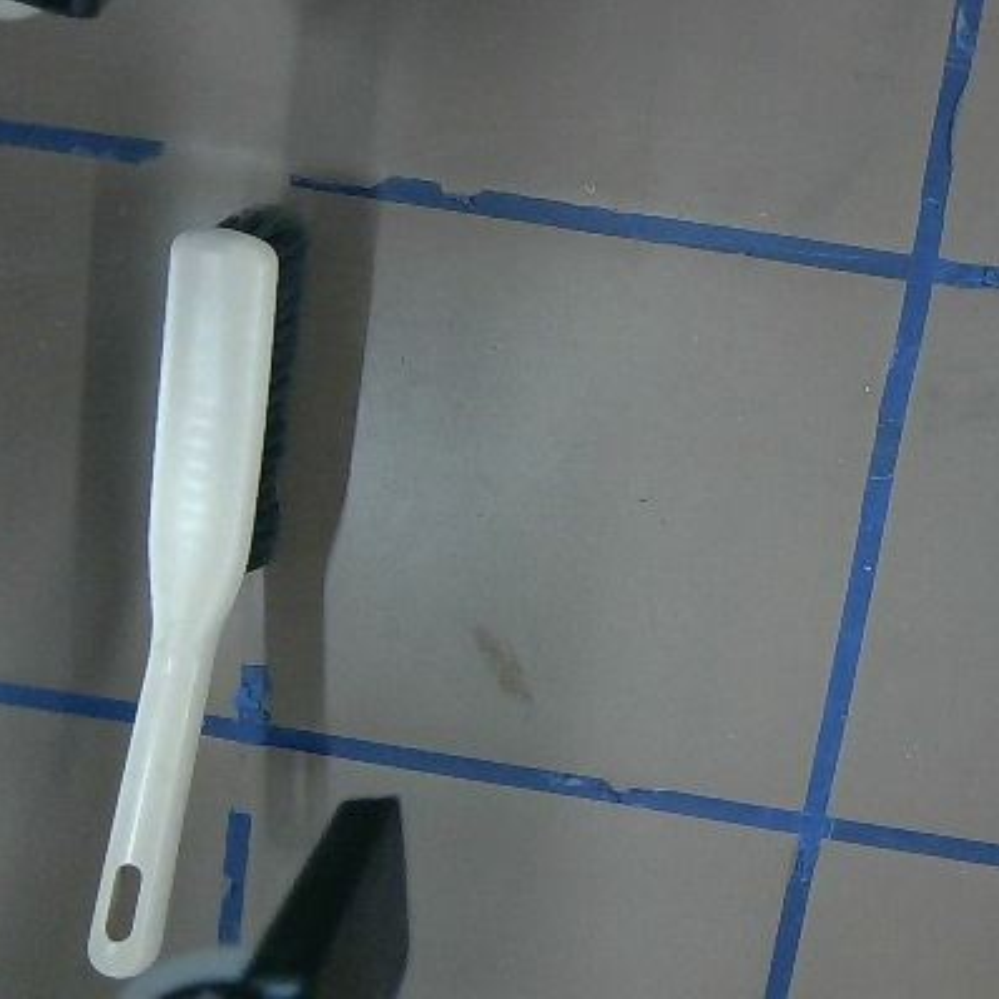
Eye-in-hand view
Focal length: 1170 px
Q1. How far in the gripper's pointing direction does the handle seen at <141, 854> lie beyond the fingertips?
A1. 24.7 centimetres

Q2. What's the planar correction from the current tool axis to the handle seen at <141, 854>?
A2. 20.1 centimetres to the left, 13.6 centimetres down

